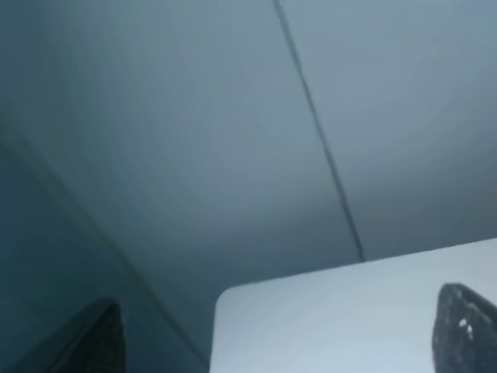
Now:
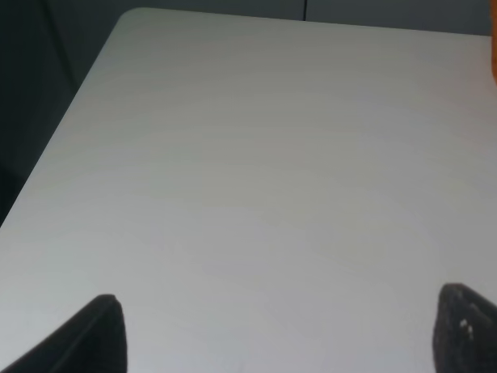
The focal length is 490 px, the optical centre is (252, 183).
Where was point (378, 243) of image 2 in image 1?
out of view
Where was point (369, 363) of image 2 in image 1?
out of view
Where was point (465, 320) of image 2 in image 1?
on the gripper
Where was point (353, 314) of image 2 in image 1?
out of view
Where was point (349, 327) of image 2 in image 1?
out of view
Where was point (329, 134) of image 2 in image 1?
out of view
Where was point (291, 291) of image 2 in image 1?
out of view
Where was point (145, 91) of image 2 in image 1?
out of view
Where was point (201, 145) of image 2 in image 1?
out of view
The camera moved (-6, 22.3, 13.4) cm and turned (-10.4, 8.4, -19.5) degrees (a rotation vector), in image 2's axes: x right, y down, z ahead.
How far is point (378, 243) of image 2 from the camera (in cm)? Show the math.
In image 1: out of view, so can't triangulate
Depth ≈ 39.5 cm
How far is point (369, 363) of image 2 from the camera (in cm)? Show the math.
In image 1: out of view, so can't triangulate
Depth ≈ 32.9 cm
